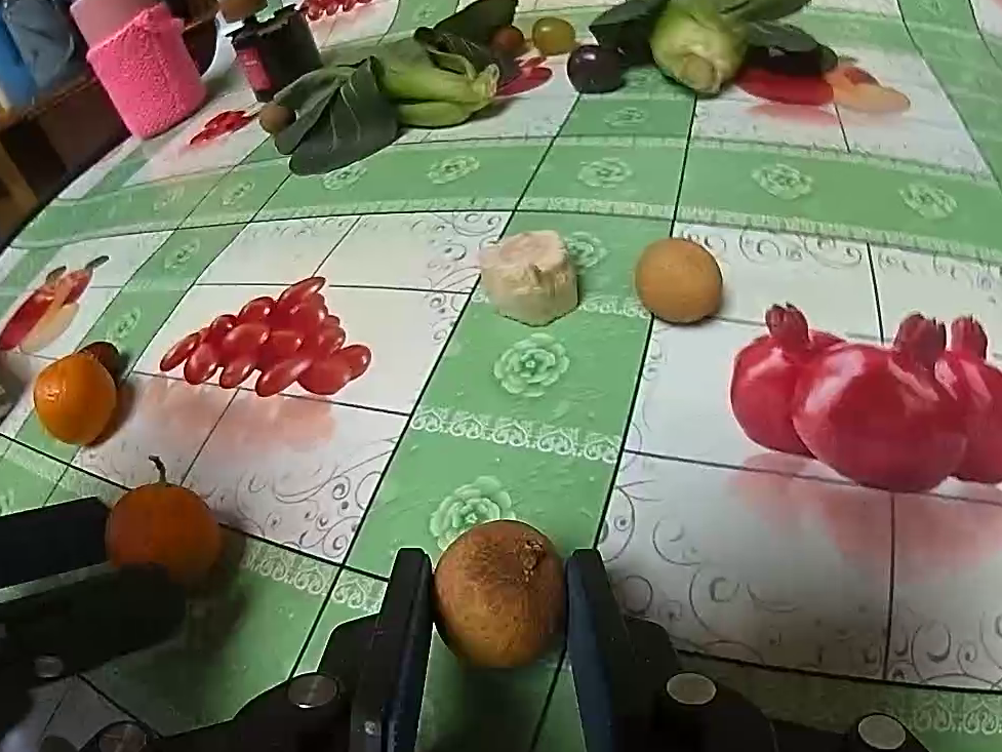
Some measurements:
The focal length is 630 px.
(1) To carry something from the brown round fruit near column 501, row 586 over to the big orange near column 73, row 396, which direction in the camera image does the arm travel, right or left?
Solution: Left
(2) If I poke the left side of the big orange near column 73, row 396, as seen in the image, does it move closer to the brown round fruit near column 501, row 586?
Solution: Yes
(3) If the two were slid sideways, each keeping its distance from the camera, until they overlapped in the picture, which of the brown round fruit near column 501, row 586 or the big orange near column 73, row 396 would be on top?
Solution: The brown round fruit
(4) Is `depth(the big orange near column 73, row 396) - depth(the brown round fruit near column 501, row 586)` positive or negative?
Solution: Positive
